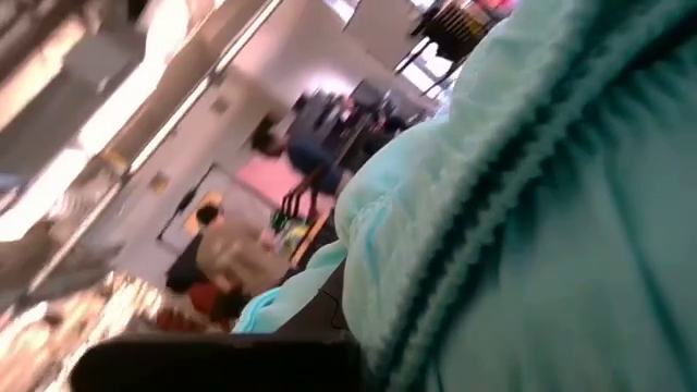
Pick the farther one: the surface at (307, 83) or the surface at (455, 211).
The surface at (307, 83).
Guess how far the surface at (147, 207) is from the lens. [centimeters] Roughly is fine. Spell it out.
Three hundred sixty-three centimetres.
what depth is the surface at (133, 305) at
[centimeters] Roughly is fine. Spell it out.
Three hundred fifty-eight centimetres.
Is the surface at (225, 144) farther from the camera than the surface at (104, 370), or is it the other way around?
The surface at (225, 144).
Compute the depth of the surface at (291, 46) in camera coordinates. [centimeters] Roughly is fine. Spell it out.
Three hundred seventy-eight centimetres.
